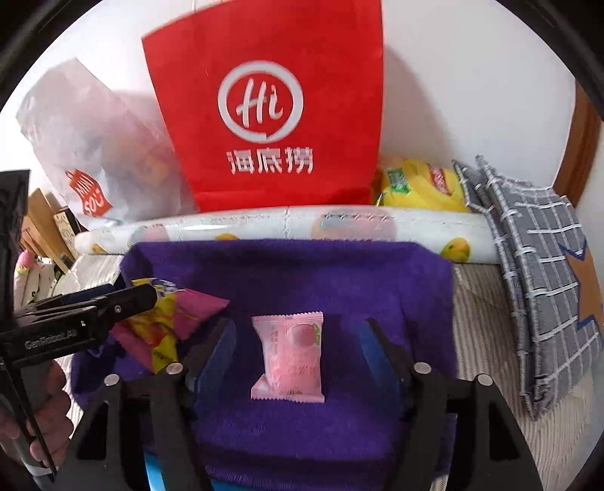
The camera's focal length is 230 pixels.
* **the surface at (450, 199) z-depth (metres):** 0.252
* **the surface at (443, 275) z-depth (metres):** 0.189
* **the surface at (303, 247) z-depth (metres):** 0.220
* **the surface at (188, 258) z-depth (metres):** 0.240
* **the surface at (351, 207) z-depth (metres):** 0.227
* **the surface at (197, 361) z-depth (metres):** 0.076
